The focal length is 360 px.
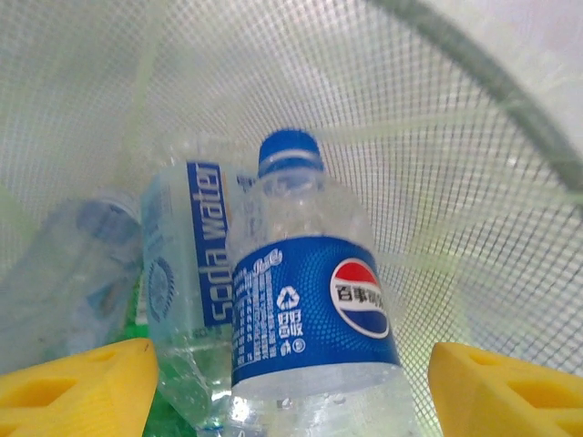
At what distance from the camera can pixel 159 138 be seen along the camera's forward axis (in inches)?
7.28

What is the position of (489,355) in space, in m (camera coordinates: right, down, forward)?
(0.045, 0.031, 0.081)

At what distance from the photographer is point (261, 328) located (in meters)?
0.099

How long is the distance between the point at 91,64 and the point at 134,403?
4.92 inches

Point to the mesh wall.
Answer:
(455, 137)

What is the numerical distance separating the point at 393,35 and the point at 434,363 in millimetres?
102

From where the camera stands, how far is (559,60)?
292mm

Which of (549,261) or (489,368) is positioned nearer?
(489,368)

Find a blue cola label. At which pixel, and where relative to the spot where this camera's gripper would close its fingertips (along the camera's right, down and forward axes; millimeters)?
[310, 301], offset (5, -14, 4)

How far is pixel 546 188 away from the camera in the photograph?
109 mm

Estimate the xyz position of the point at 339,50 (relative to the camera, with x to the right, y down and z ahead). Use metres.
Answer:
(0.018, -0.064, 0.133)

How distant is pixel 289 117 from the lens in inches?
6.70

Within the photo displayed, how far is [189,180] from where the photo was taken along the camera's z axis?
0.158 metres

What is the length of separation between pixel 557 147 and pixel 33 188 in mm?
208

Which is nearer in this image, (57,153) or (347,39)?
(347,39)

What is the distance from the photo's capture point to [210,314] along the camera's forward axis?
14.2 centimetres

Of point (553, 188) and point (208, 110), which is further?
point (208, 110)

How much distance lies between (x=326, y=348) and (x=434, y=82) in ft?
0.306

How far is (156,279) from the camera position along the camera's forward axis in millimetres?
153
